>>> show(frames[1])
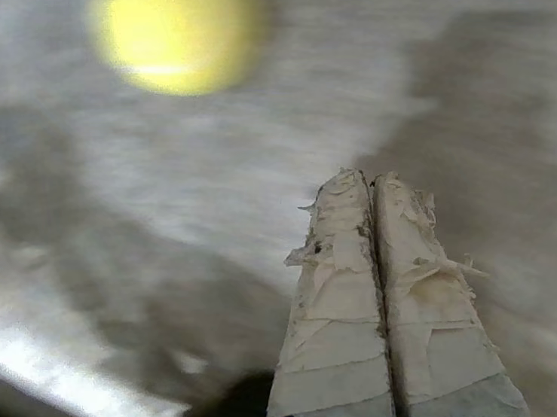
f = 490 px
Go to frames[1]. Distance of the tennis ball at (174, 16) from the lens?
Around 18.9 cm.
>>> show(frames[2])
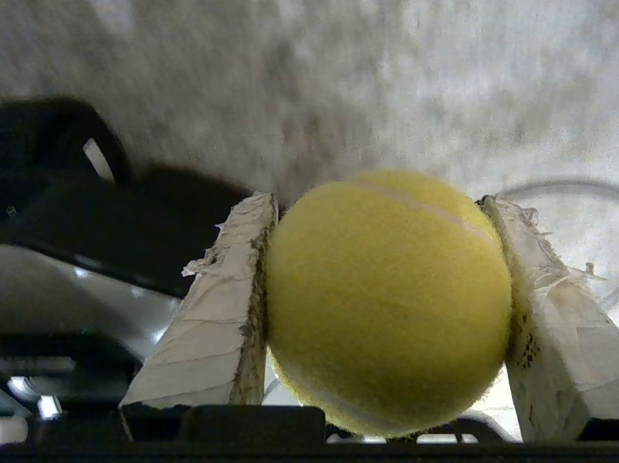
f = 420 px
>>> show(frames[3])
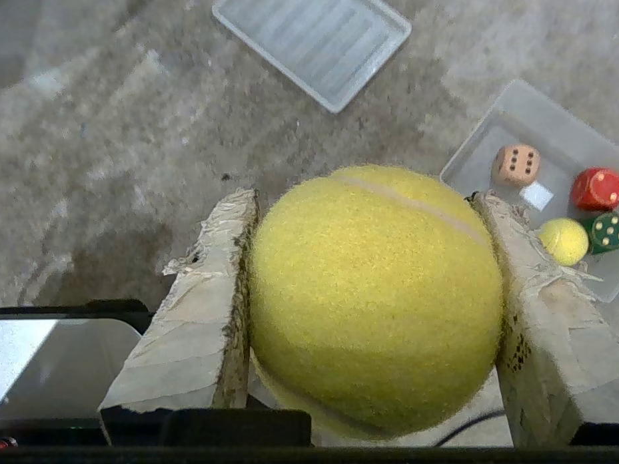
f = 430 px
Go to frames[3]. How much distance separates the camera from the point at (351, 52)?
64.9 cm.
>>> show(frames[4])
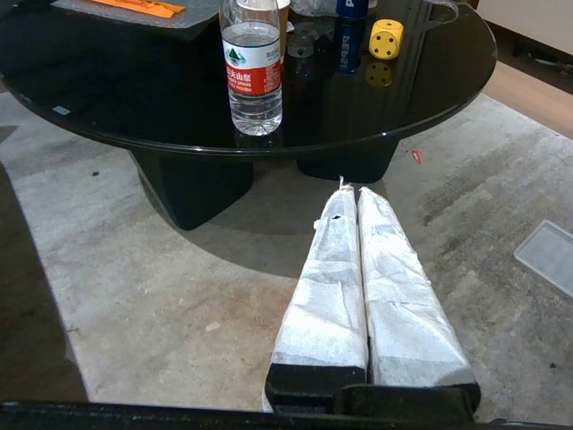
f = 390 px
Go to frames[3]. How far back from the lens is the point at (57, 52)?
Roughly 71.0 cm from the viewpoint.
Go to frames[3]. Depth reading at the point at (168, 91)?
The camera is 68.0 cm from the point at (168, 91).
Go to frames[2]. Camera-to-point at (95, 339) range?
About 31.6 cm.
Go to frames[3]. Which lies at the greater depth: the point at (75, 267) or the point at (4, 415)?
My answer is the point at (75, 267).
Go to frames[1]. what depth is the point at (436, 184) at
Approximately 24.7 cm.
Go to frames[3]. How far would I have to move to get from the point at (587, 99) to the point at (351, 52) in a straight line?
roughly 35.6 cm
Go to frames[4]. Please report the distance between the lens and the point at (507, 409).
Roughly 65.9 cm.
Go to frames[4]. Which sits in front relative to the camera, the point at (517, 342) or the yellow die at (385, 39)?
The yellow die at (385, 39) is in front.
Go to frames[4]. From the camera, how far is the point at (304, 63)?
Estimated at 64.0 cm.
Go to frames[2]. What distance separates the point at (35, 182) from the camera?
30.7 cm or so.
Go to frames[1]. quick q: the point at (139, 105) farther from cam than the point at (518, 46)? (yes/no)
Yes.
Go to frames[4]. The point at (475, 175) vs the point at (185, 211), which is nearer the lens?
The point at (185, 211), I think.
